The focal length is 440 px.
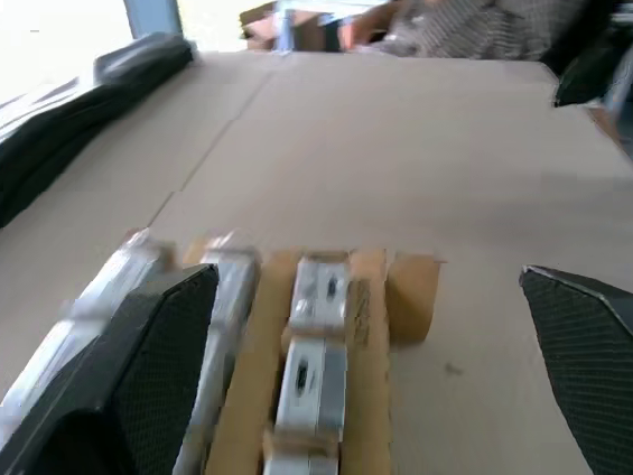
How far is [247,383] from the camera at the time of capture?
172 mm

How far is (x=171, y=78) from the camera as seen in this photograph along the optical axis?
23.00 inches

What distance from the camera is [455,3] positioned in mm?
776

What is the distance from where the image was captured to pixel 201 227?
0.312 metres

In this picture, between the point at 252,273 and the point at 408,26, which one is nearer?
the point at 252,273

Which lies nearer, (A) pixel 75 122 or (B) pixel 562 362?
(B) pixel 562 362

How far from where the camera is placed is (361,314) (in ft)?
0.638

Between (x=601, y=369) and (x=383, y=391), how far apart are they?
0.335 feet

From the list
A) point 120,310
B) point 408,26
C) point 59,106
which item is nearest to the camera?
point 120,310

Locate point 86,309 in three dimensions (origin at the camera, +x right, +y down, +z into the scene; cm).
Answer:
(-9.8, 3.1, 18.7)

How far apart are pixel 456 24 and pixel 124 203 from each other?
2.268ft

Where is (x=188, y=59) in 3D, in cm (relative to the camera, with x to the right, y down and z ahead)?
(-18.1, -25.2, 63.1)

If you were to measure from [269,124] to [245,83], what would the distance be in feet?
0.448

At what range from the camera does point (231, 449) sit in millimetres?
150

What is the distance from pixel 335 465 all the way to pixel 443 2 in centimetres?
84.3

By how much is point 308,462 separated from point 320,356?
40mm

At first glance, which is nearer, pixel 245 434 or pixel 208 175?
pixel 245 434

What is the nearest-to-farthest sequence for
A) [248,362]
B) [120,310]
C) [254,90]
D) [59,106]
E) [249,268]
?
[120,310] → [248,362] → [249,268] → [59,106] → [254,90]

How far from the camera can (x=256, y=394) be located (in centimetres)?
16.8

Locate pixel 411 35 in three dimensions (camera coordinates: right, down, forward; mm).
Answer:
(181, -383, 835)

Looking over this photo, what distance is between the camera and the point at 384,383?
16.8 cm

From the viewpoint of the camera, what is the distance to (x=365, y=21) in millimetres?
920

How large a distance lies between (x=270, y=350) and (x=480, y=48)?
77.2 centimetres
